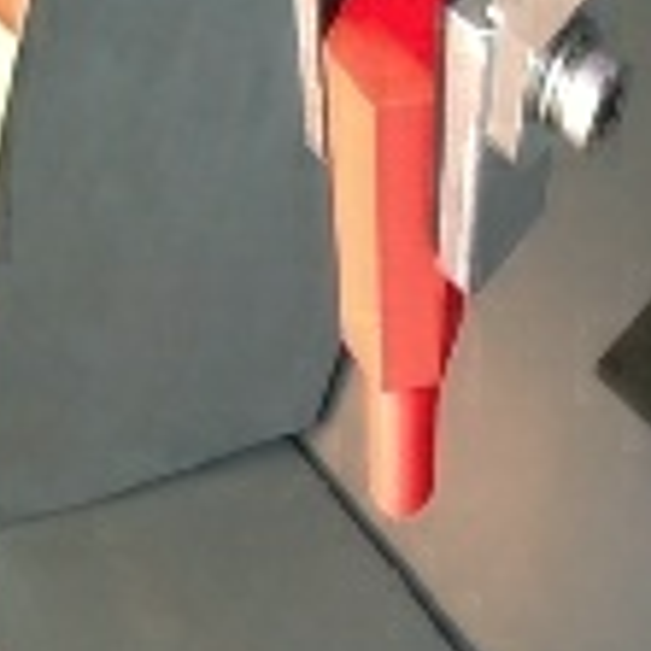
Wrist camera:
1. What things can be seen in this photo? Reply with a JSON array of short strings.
["red peg", "metal gripper jaws", "metal bolt", "grey panels", "dark angular patch"]
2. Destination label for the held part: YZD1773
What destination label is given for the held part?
YZD1773
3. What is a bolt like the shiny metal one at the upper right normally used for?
It is normally used to fasten parts together.
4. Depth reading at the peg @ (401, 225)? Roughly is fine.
14 cm
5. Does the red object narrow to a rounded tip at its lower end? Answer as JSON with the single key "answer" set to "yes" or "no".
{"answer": "yes"}
